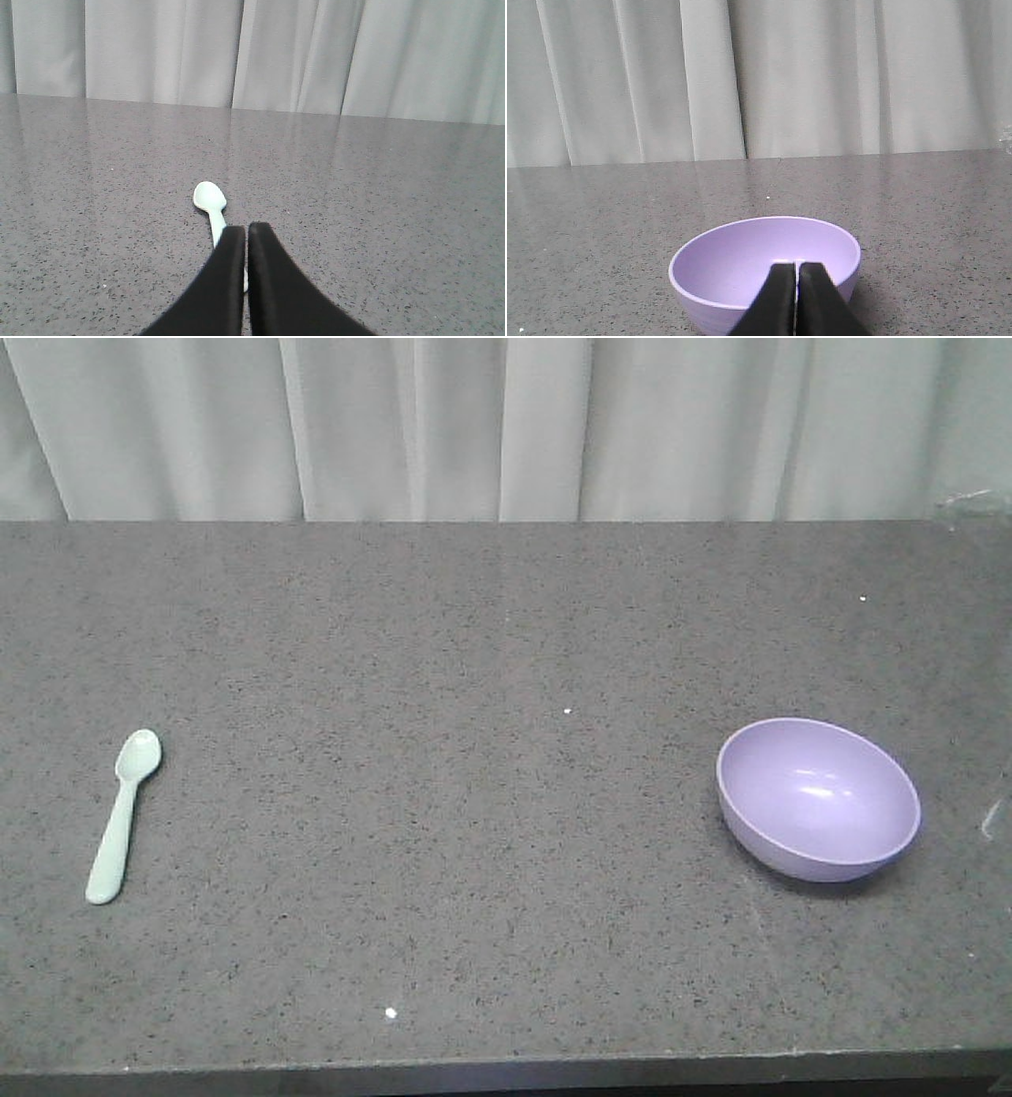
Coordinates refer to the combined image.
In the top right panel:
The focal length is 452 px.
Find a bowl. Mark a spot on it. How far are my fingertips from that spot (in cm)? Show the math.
Where the fingertips would meet: pixel (796, 296), depth ≈ 12.0 cm
Bowl: pixel (736, 260), depth ≈ 36.4 cm
Ahead = object depth - fingertip depth = 36.4 - 12.0 = 24.4 cm
Right of the fingertips ≈ -4.9 cm
Down from the fingertips ≈ 3.2 cm
Straight-line distance = sqrt(ahead^2 + right^2 + down^2) = sqrt(24.4^2 + (-4.9)^2 + 3.2^2) = 25.1 cm
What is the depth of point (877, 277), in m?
0.387
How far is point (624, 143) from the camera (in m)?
0.821
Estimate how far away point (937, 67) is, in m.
0.732
